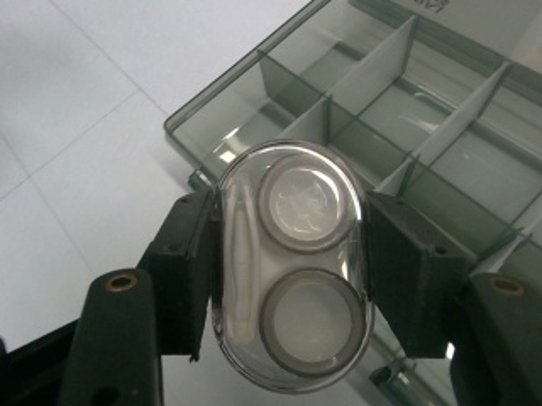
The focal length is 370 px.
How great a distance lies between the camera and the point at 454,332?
71 millimetres

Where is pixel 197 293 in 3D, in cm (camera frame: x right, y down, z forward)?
(-1.5, 1.8, 7.5)

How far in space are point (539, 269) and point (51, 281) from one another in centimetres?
23.2

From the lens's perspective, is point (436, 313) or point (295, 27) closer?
point (436, 313)

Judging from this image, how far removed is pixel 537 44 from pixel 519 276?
5.60 inches

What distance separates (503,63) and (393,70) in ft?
0.18

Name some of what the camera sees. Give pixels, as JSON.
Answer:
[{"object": "open grey divided organizer box", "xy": [437, 127]}]

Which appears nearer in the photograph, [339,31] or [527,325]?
[527,325]

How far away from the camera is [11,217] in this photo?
220 millimetres

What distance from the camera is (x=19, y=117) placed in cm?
25.3

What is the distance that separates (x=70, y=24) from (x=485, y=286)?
33.4 cm

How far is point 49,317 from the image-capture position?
19.1 centimetres

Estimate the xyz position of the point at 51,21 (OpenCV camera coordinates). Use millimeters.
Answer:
(-179, -149, 290)

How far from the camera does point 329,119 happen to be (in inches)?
7.22

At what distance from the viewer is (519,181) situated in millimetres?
184

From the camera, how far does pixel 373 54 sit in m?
0.18

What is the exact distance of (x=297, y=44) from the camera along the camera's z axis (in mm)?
225

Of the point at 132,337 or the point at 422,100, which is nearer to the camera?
the point at 132,337
